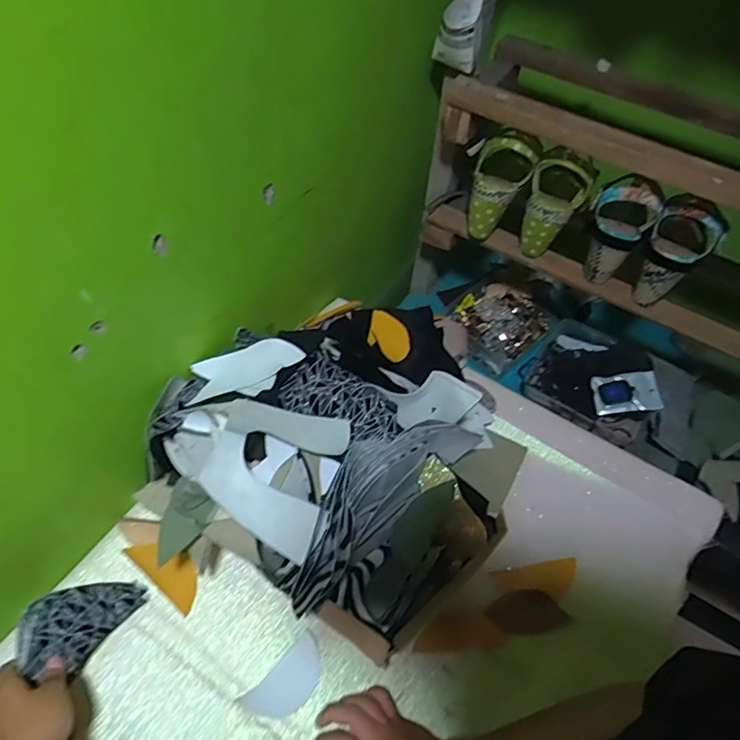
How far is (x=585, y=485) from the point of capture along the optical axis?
0.672 meters

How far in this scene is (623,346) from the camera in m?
0.912

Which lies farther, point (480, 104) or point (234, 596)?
point (480, 104)

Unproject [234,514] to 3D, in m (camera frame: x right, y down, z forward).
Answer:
(-0.119, 0.127, 0.461)

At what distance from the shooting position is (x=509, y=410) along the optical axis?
737mm

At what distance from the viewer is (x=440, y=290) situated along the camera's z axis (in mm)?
1111

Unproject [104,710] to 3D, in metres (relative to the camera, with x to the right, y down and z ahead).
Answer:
(-0.263, 0.337, 0.520)

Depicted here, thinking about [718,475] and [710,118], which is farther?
[718,475]

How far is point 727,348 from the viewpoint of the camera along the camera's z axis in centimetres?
69.8

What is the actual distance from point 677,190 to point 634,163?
0.062m

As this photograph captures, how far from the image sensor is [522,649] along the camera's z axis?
0.573m

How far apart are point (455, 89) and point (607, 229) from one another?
263 mm

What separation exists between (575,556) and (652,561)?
0.093 metres

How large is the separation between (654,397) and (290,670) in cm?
65.9

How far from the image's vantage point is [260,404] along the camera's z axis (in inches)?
21.20

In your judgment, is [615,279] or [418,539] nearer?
[418,539]

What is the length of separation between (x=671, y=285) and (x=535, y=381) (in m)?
0.275

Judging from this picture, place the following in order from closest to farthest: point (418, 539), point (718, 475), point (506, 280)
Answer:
point (418, 539)
point (718, 475)
point (506, 280)

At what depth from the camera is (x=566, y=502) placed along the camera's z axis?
0.661 m

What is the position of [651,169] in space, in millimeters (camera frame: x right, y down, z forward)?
(323, -231, 603)

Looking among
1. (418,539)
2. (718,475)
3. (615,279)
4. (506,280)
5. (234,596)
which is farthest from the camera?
(506,280)

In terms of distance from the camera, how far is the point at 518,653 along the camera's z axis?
570 mm

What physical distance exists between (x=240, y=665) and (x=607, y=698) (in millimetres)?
355
